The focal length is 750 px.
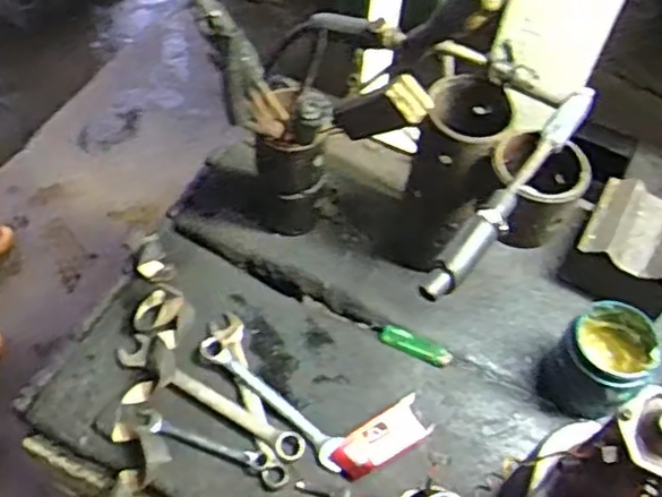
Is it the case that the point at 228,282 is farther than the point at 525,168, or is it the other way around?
the point at 228,282

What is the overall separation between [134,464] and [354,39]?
0.502m

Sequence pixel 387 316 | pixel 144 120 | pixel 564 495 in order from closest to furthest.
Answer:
pixel 564 495
pixel 387 316
pixel 144 120

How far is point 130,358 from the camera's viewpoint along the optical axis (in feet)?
2.710

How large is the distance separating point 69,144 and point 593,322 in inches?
70.84

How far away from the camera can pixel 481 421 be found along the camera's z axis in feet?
2.647

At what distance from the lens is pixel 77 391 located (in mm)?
793

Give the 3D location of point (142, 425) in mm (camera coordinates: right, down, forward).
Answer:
(-199, 186, 783)

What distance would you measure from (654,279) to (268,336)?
1.439 feet

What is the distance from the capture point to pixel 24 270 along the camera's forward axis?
1965mm

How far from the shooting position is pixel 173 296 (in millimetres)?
850

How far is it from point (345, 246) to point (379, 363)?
0.161 metres

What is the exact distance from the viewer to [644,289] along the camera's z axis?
2.789ft

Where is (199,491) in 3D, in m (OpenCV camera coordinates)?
(-0.132, 0.244, 0.746)

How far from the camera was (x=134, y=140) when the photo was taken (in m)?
2.259

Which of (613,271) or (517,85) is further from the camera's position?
(613,271)

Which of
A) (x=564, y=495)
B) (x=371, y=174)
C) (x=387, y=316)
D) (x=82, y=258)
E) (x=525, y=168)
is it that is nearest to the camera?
(x=564, y=495)

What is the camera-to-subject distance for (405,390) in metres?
0.823

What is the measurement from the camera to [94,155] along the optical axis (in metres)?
2.201

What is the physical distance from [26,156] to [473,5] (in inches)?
74.14

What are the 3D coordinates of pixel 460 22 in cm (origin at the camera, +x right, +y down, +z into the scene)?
(10.5, -18.3, 61.3)

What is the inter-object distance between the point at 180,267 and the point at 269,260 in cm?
10.8

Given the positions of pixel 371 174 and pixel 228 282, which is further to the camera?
pixel 371 174
